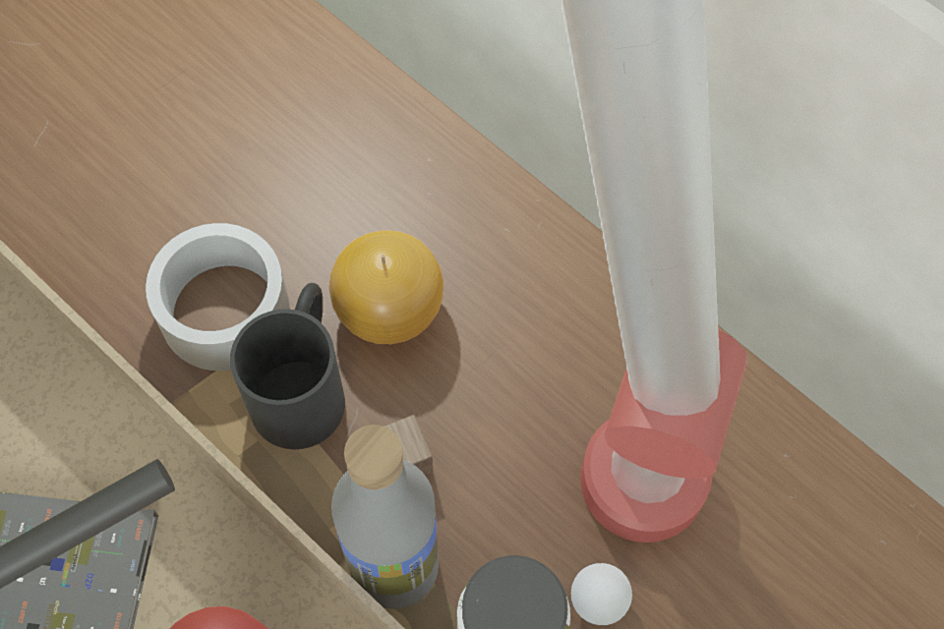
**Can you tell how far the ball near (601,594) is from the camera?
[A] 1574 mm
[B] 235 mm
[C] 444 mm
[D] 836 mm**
[D] 836 mm

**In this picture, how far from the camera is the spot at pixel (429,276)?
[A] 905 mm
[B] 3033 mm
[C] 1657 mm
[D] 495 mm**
[A] 905 mm

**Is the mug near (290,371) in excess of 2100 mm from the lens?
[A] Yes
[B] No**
[B] No

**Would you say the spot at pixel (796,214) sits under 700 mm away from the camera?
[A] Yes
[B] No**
[B] No

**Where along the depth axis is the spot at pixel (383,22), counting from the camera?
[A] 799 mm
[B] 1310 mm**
[B] 1310 mm

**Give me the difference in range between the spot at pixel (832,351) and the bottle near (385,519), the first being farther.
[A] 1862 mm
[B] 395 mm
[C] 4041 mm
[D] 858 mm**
[B] 395 mm

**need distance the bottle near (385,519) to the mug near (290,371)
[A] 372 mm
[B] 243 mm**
[B] 243 mm

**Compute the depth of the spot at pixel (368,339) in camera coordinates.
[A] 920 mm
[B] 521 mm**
[A] 920 mm

